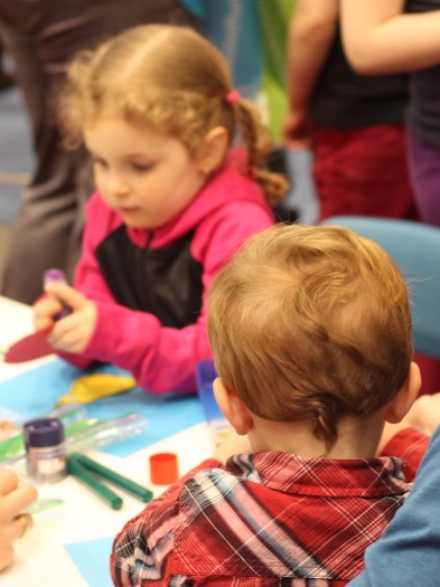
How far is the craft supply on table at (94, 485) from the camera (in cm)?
143.9
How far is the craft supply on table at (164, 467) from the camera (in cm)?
144.9
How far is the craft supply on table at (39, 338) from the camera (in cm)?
180.7
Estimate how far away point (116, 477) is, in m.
1.438
